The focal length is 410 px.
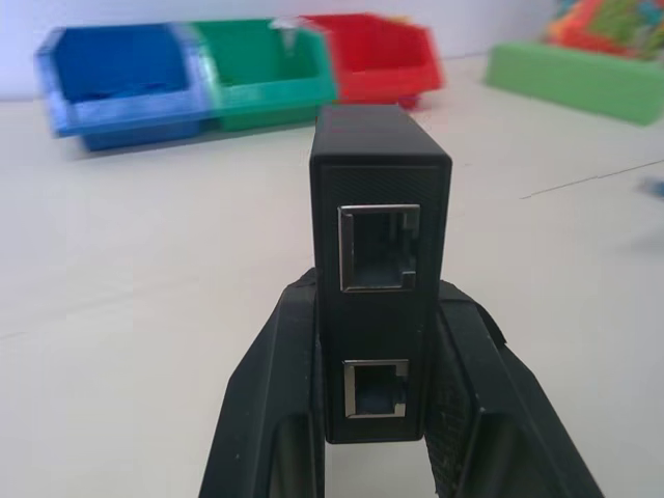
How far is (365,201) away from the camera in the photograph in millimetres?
65

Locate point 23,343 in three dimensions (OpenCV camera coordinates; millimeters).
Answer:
(-140, 43, 183)

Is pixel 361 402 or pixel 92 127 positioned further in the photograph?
pixel 92 127

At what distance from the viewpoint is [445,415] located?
68mm

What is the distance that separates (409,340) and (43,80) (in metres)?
0.386

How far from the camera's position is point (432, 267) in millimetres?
68

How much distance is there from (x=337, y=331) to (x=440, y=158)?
0.111 ft

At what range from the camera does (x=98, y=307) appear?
0.204m

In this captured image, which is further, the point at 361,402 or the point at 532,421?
the point at 361,402

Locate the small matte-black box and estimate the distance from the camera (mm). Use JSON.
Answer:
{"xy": [380, 266], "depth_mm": 68}

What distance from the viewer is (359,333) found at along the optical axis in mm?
72

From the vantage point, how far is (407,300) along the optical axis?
6.9 centimetres

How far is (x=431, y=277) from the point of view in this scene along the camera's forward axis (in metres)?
0.068

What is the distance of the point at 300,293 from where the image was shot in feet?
0.260

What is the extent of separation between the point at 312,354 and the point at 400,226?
2.5 centimetres

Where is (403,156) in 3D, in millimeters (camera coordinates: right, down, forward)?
(11, -15, 63)

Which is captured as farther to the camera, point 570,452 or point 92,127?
point 92,127

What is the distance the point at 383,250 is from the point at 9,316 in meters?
0.213
